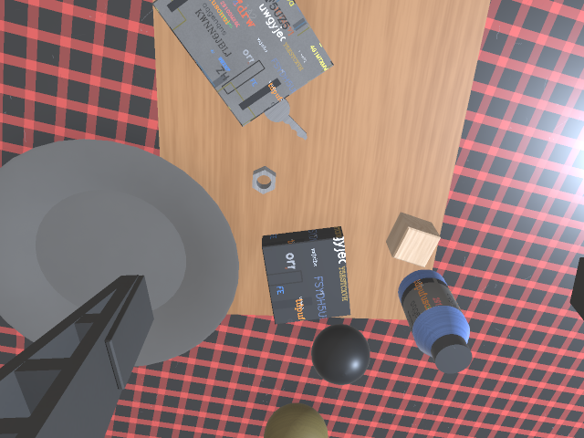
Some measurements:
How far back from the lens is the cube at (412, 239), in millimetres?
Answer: ~436 millimetres
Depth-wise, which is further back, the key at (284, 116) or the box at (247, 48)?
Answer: The key
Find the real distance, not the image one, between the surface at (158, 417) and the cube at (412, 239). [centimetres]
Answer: ~34.0 centimetres
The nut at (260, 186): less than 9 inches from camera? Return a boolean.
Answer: False
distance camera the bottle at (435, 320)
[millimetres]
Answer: ~423 millimetres
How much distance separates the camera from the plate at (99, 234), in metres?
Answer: ~0.457 metres
